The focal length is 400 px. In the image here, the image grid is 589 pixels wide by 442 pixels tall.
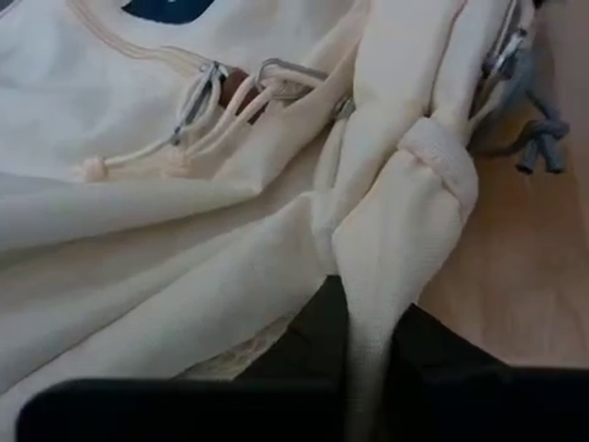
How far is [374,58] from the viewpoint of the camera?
0.442 feet

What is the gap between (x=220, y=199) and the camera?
145mm

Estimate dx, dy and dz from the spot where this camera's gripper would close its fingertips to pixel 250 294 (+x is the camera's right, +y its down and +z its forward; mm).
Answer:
(-27, 2, 10)

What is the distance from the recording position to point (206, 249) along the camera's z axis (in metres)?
0.144

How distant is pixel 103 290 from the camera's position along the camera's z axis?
14.0 cm

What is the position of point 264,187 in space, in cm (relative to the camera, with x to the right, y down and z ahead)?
(-1.1, -1.2, 14.7)

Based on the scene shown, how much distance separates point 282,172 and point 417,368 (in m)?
0.107

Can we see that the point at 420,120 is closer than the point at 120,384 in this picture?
No

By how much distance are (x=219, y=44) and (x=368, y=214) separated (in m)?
0.122

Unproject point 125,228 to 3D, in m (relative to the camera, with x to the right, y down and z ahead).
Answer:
(-0.061, 0.003, 0.145)

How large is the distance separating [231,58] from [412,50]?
8.5 centimetres

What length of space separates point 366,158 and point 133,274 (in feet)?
0.302

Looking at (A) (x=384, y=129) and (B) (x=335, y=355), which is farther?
(A) (x=384, y=129)

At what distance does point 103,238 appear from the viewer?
5.83 inches

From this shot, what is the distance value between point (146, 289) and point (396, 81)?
0.350ft

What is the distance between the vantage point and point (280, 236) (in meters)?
0.118

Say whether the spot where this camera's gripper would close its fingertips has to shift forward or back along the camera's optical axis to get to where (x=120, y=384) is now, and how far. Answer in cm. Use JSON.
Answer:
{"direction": "back", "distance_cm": 7.5}

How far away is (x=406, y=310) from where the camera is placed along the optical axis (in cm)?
7.9

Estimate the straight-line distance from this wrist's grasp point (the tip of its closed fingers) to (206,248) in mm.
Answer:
59

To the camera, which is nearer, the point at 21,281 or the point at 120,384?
the point at 120,384

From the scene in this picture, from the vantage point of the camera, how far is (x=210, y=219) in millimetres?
150

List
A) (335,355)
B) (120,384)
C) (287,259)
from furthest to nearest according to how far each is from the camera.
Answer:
(287,259)
(335,355)
(120,384)

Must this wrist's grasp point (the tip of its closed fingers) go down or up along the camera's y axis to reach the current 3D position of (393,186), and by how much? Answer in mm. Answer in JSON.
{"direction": "up", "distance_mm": 29}

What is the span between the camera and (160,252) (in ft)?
0.485

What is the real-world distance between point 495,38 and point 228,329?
117mm

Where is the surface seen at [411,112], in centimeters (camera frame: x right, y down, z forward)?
(3.3, -3.1, 11.2)

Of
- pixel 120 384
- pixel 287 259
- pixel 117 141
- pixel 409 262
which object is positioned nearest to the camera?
pixel 120 384
